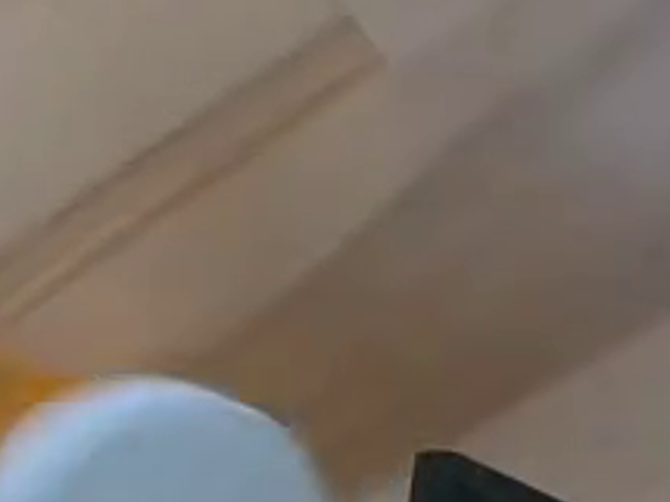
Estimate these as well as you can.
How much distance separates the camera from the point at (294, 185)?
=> 195 mm
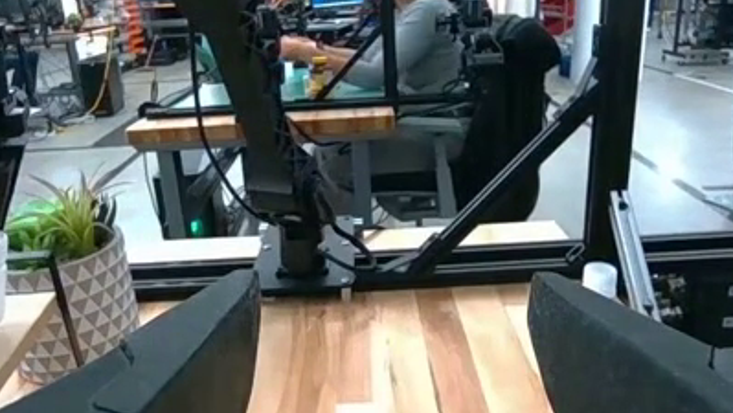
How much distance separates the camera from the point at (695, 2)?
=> 4921 mm
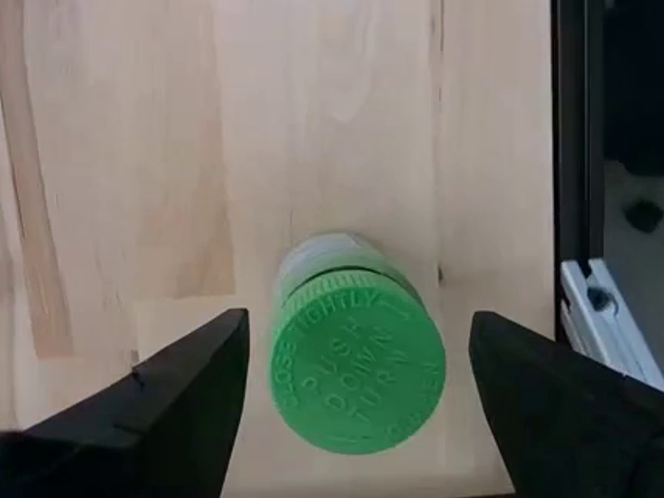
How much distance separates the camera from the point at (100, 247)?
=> 219 mm
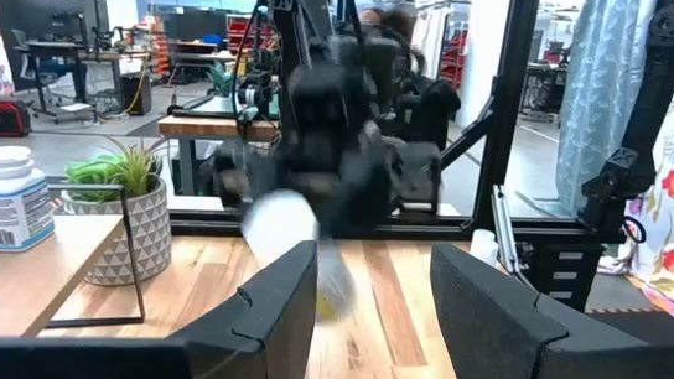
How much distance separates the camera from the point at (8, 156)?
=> 319 mm
